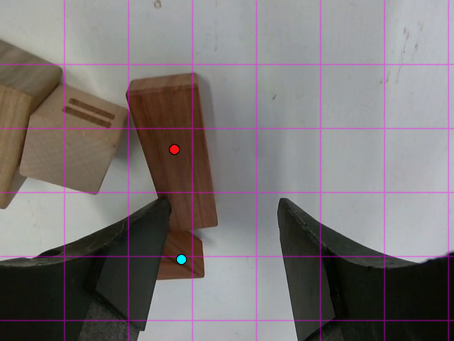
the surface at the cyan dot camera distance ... 6.6 in
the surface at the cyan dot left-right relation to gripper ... Left
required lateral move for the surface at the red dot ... Left
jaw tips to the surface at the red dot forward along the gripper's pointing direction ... 0.3 in
